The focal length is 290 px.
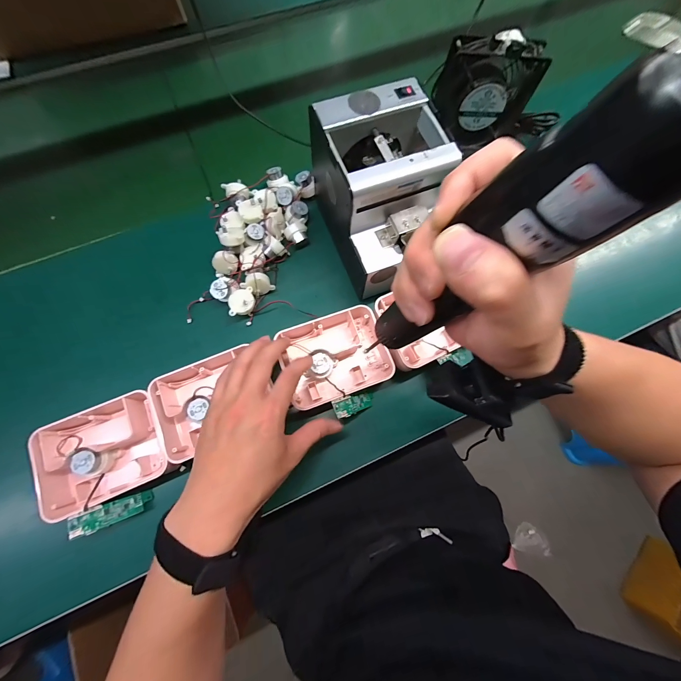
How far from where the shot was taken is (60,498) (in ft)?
1.011

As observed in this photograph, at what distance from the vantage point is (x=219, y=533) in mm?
213

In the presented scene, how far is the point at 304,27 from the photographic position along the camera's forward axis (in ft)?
2.606

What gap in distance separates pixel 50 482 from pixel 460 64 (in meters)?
0.676

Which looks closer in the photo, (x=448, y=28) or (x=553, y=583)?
(x=448, y=28)

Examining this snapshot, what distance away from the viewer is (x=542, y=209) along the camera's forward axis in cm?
9.5

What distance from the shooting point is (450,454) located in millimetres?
510

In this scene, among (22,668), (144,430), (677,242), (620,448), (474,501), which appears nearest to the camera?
(620,448)

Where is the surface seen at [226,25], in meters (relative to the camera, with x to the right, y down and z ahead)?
(-0.288, -0.793, 0.723)

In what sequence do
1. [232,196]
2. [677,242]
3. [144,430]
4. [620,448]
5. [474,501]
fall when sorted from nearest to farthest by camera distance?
[620,448] < [144,430] < [232,196] < [474,501] < [677,242]

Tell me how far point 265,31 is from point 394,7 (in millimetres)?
353

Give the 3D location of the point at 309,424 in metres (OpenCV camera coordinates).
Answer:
(-0.031, 0.084, 0.288)

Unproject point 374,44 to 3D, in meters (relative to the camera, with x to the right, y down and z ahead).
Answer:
(0.100, -0.872, 0.847)

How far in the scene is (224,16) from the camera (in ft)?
2.324

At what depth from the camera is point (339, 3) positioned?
2.515 ft

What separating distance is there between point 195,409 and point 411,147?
0.409 metres

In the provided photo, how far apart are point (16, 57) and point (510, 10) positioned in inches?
48.34

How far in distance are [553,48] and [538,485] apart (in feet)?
4.520

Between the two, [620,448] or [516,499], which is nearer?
[620,448]

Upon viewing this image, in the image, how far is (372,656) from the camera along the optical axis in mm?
327

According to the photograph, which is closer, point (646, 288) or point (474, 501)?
point (474, 501)

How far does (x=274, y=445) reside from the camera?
245 millimetres

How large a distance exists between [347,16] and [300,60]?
0.163 metres
